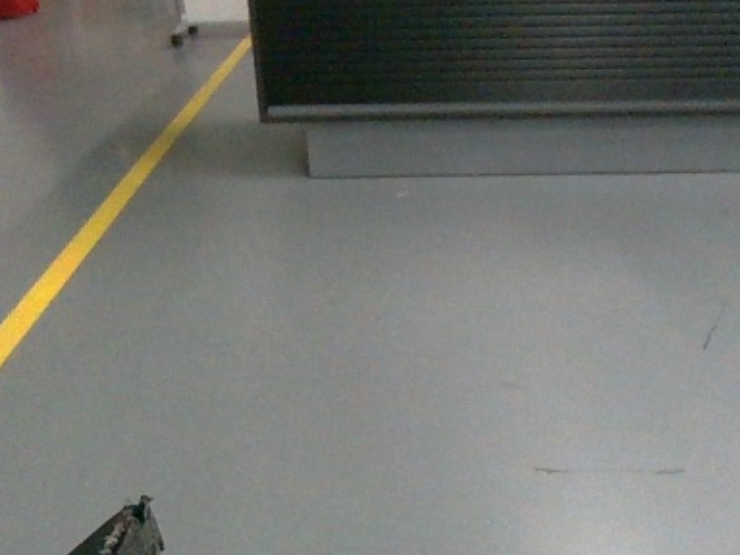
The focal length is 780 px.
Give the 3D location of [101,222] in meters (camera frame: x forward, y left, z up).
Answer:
(1.594, 0.541, 0.110)

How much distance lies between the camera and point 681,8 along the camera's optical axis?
1512 millimetres

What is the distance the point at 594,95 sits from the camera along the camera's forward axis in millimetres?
1589

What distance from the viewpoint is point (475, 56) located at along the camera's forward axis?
1.574 meters

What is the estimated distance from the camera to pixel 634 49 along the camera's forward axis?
1.547 m

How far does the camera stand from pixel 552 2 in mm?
1524

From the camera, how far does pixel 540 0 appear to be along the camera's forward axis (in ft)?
4.998

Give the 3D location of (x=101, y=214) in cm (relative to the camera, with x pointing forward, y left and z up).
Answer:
(162.5, 55.1, 12.8)

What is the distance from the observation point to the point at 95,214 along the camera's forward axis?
5.335 ft

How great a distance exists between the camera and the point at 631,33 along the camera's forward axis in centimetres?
153.6

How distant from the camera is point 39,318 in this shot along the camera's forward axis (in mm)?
1254

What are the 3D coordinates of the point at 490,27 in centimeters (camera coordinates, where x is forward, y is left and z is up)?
(154.9, -23.8, 48.9)
